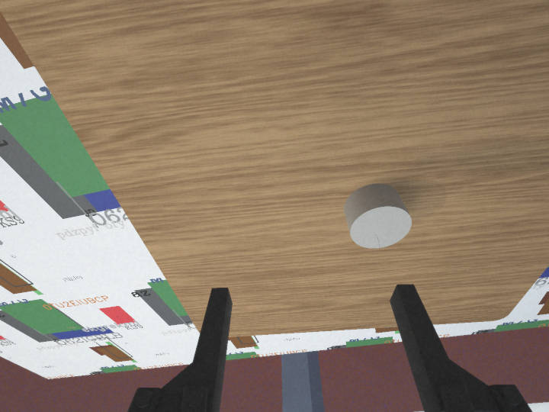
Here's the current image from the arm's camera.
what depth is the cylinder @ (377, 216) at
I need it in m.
0.171m.
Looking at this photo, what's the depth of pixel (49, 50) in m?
0.132m.
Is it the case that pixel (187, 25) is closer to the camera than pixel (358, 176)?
Yes.
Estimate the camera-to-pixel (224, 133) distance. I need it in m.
0.159m.
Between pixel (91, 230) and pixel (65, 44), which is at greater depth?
Pixel (91, 230).
